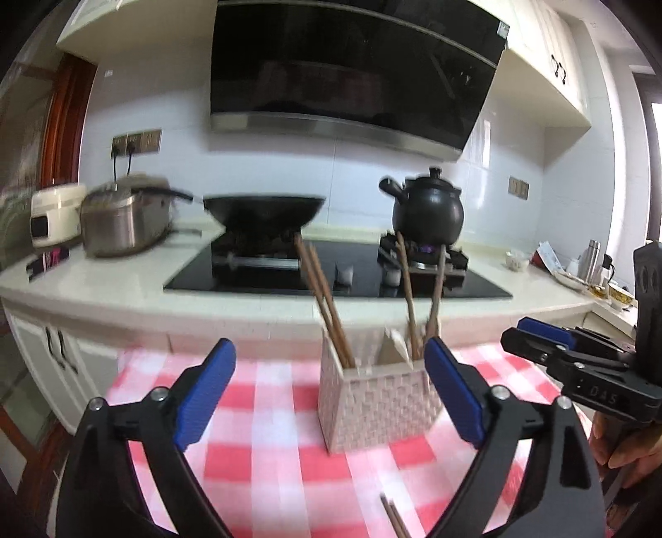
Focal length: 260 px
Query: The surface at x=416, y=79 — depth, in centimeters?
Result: The depth is 59.7 cm.
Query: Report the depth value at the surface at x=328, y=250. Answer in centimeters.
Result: Looks like 74.3 cm.
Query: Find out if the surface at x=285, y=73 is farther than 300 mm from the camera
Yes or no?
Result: yes
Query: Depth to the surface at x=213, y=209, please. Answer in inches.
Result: 20.1 in or so.
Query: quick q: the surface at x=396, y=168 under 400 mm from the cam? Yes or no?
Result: no
